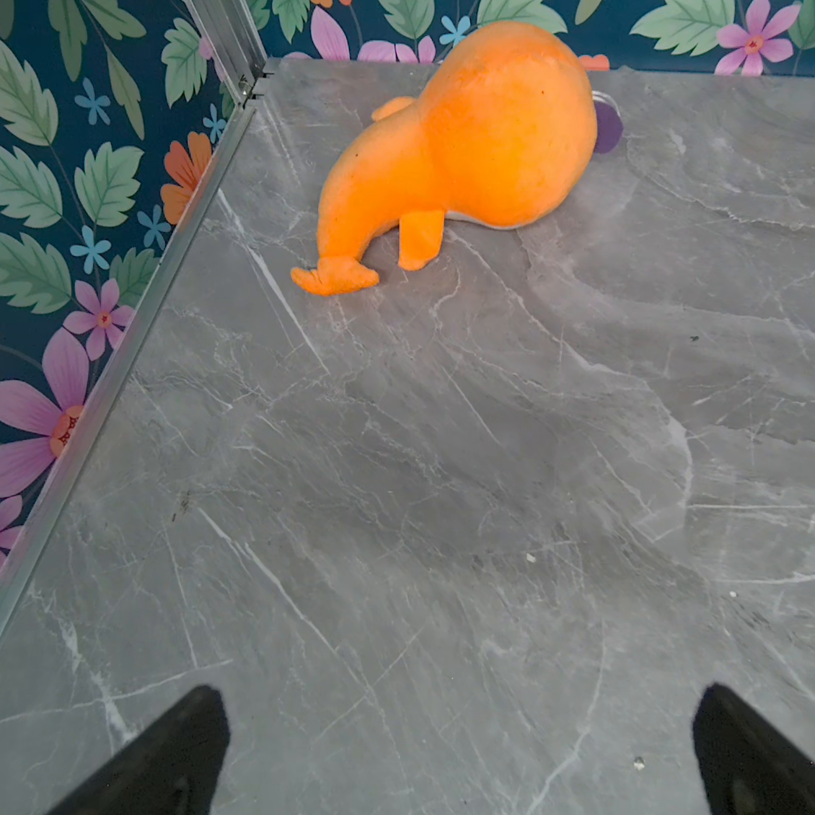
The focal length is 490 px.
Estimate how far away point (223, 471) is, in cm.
31.2
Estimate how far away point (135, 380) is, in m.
0.343
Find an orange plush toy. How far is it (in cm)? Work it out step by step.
Pixel: (479, 151)
Edge pixels: (304, 289), (581, 66)
Size in the image = sqrt((581 - 304)**2 + (289 - 66)**2) = 356 px
True size ~ 22.5 cm
Distance = focal length * true size / size in the image = 490 * 22.5 / 356 = 31.0 cm
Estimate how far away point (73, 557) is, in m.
0.299
